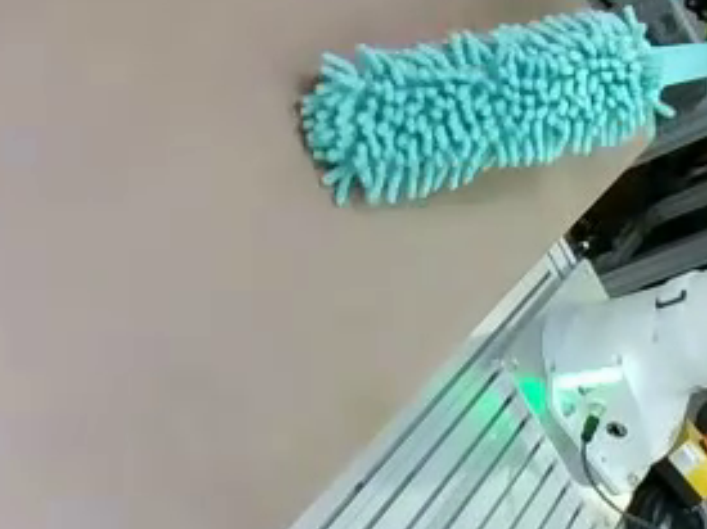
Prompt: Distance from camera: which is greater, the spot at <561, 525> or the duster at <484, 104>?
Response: the spot at <561, 525>

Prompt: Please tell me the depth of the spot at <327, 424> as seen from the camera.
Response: ~56.0 cm

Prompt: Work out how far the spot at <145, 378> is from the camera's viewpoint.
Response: ~48.6 cm

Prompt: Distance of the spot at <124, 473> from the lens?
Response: ~45.9 cm

